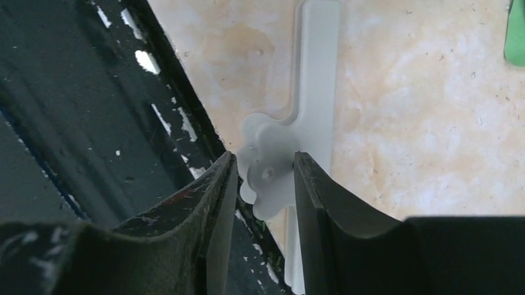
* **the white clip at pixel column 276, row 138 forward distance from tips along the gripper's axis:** 12 millimetres
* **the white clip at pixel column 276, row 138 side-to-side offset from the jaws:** right: 4 millimetres
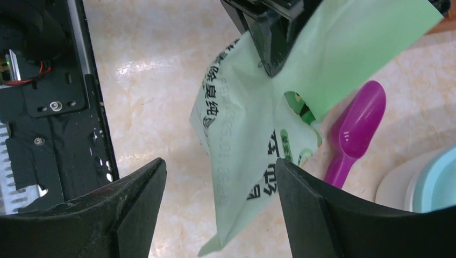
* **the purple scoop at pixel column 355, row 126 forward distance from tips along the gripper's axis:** 149 millimetres
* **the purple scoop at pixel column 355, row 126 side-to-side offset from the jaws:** right: 197 millimetres
